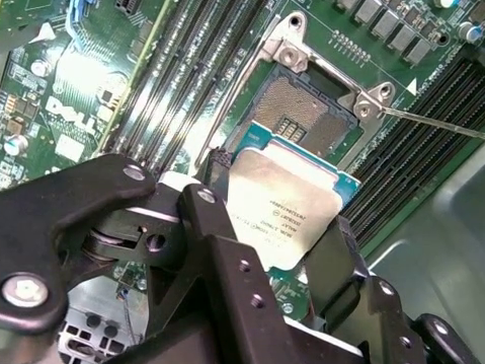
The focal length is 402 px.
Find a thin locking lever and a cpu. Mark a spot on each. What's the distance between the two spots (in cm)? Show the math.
Thin locking lever: at (457, 129), depth ≈ 20.2 cm
Cpu: at (284, 204), depth ≈ 14.5 cm
Offset across the image ≈ 10.3 cm
Depth offset = 20.2 − 14.5 = 5.7 cm
Distance = √(offset across the image² + depth offset²) = √(10.3² + 5.7²) = 11.8 cm
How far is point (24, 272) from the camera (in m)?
0.06
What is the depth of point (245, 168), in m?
0.14
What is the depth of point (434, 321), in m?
0.12
